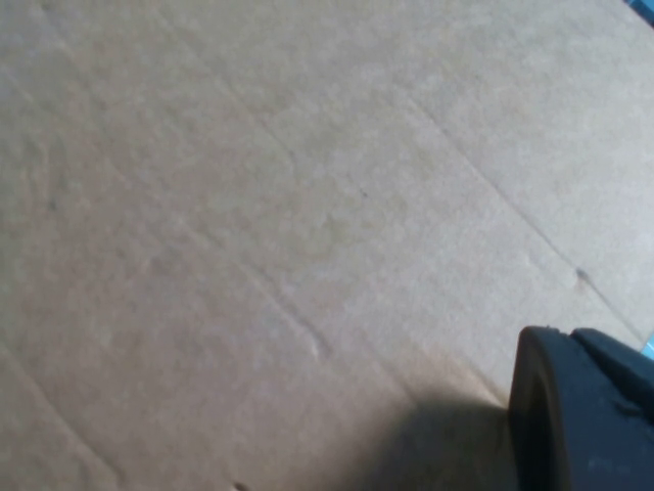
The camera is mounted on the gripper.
> Please determine whether the spot at pixel x=58, y=214 is closer to the camera than the spot at pixel x=636, y=112. True or false?
True
> Quick one: depth of the bare cardboard lid at pixel x=257, y=226? [m]
0.179
> How far back from the lens is the spot at pixel x=150, y=214? [m]
0.170
